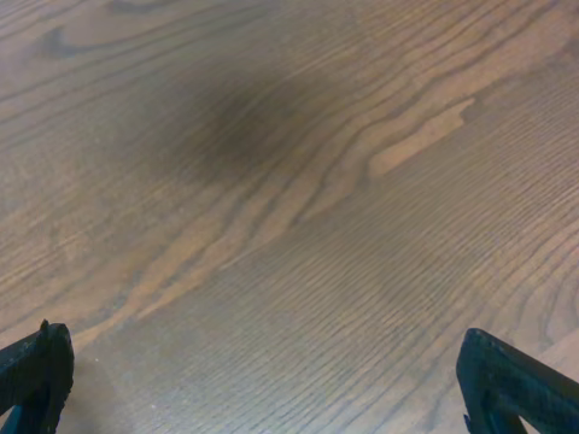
- more distant of the surface at <111, 160> / the surface at <513, 33>: The surface at <513, 33>.
- excess range of the surface at <152, 47> relative to the surface at <85, 398>: 80 mm.
- direct distance the surface at <85, 398>–the surface at <513, 33>: 496 mm.
- distance between the surface at <152, 47> and the surface at <111, 160>: 120 mm.
- spatial distance the surface at <344, 139> to the surface at <50, 33>: 304 mm.
- camera-to-surface at <237, 65> distance: 364 mm.
- depth reading for the surface at <50, 33>: 365 mm.
